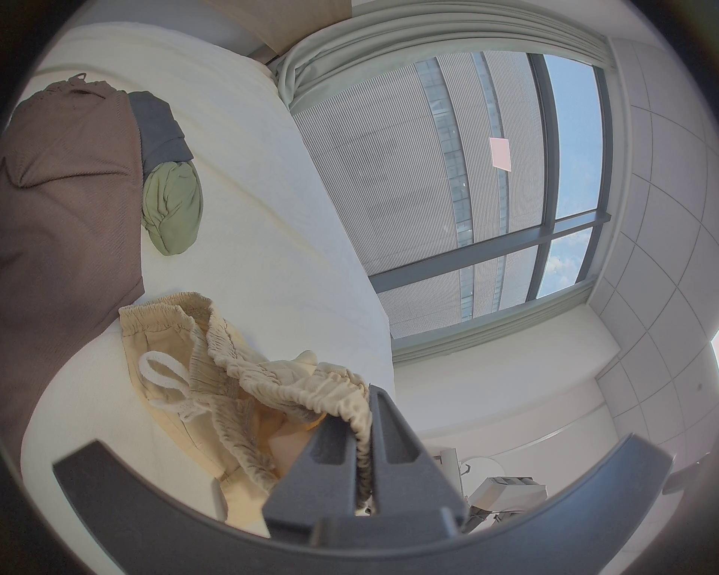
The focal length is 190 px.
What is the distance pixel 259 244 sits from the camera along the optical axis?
1.233 ft

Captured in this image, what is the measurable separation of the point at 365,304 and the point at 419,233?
0.69 metres

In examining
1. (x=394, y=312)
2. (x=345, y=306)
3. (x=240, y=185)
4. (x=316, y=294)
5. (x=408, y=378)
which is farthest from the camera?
(x=408, y=378)

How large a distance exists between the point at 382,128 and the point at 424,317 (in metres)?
1.57

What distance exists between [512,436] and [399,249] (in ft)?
8.03

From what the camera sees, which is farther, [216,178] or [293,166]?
[293,166]

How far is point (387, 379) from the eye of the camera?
1.08 m

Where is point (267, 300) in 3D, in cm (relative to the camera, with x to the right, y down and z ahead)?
(-18.0, 2.4, 36.1)

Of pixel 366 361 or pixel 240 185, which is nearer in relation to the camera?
pixel 240 185

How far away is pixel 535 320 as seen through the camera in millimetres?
1700

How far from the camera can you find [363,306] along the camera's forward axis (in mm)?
1050

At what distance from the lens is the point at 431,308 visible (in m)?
1.74

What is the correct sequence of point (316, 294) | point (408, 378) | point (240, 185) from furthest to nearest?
point (408, 378)
point (316, 294)
point (240, 185)

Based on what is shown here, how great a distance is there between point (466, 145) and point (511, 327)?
5.993 ft

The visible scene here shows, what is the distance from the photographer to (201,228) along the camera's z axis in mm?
245

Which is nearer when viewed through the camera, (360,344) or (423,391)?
(360,344)

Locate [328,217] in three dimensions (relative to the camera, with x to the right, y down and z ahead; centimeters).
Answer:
(-14.8, -33.7, 89.6)

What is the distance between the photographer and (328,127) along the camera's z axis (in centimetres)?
89.0

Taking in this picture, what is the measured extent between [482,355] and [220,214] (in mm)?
2406

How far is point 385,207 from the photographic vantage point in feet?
4.05

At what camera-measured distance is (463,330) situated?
172.7 cm

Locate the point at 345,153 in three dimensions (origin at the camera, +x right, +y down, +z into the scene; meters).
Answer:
(-0.080, -0.787, 0.998)

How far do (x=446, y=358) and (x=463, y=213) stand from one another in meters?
1.53
